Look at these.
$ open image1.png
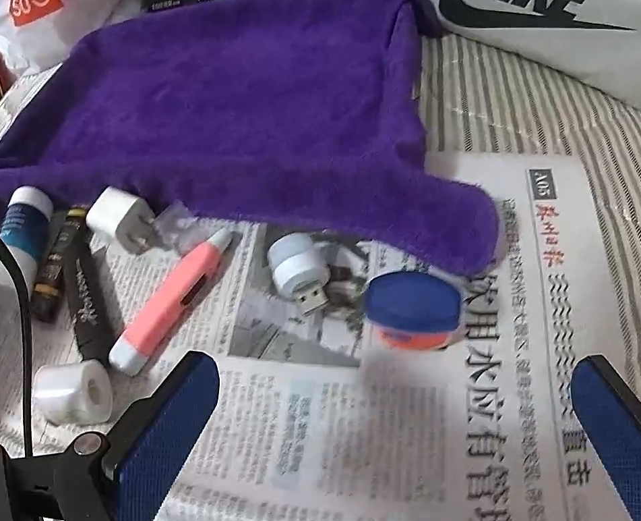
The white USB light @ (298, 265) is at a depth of 7in.
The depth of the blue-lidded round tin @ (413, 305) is 6in.
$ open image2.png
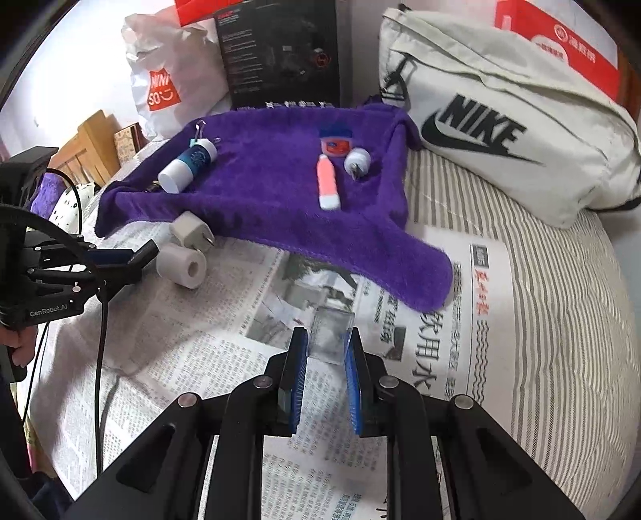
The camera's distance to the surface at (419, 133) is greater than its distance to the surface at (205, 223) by 3in.
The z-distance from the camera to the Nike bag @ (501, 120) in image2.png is 6in.
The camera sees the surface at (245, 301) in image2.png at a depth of 6in.
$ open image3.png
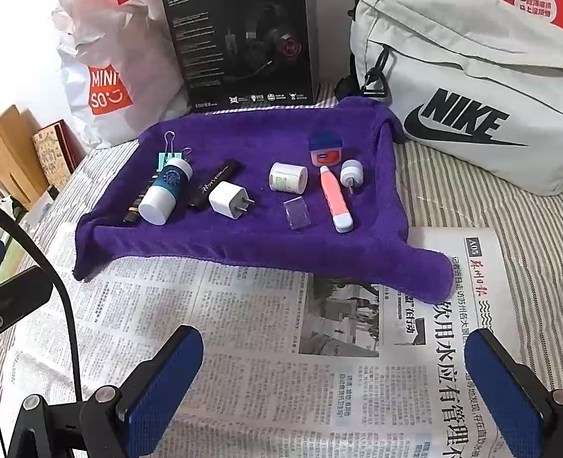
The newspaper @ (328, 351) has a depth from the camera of 8in.
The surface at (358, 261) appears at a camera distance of 9in.
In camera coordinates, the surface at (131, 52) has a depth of 14in.
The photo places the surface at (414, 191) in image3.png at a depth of 12in.
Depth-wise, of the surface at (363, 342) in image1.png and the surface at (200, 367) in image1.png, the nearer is the surface at (200, 367) in image1.png.
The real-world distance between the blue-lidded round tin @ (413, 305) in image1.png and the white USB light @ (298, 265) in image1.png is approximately 2in.
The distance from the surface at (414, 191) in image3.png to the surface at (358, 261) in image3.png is 5in.
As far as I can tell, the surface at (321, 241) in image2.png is 6in from the camera.
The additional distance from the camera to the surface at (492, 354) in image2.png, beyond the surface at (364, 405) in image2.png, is 2in.
